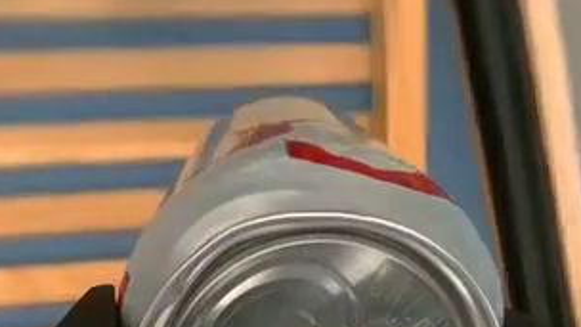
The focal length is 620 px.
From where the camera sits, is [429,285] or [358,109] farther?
[358,109]

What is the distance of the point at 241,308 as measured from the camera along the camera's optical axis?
89 mm

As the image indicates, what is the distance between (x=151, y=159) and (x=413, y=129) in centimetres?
10.7

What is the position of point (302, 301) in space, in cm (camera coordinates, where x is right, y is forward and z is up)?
(0.2, 8.9, -2.0)

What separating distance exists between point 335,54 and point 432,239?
0.584ft

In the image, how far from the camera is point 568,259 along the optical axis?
275 millimetres

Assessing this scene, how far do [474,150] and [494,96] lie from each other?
0.024m

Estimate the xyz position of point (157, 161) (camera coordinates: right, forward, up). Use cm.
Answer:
(-5.3, 24.7, 0.0)

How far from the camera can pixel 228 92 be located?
0.251 metres

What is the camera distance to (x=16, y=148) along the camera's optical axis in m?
0.235

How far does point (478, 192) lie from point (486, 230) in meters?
0.018

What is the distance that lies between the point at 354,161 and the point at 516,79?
7.63 inches

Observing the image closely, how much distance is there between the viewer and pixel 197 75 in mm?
249

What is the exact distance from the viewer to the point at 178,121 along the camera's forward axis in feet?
0.813

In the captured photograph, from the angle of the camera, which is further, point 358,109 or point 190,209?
point 358,109

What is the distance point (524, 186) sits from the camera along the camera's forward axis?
0.894ft

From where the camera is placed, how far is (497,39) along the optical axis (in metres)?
0.270

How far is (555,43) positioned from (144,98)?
17.4 cm

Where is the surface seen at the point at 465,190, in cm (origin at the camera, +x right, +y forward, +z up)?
(7.6, 27.7, -1.2)

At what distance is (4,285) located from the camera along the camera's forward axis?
0.236 m

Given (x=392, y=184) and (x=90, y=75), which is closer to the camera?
(x=392, y=184)
